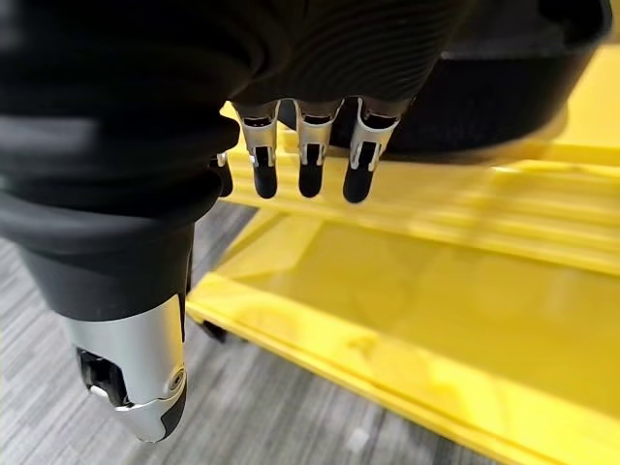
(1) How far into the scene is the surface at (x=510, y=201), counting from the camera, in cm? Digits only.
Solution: 17.1
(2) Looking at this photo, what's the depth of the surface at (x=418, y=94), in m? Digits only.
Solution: 0.186
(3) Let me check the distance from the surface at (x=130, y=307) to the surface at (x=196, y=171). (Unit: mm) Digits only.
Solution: 33
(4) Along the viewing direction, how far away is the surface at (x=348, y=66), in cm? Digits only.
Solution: 7.5
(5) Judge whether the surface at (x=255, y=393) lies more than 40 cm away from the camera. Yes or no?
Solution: Yes
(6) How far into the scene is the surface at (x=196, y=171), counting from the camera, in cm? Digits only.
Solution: 6.2
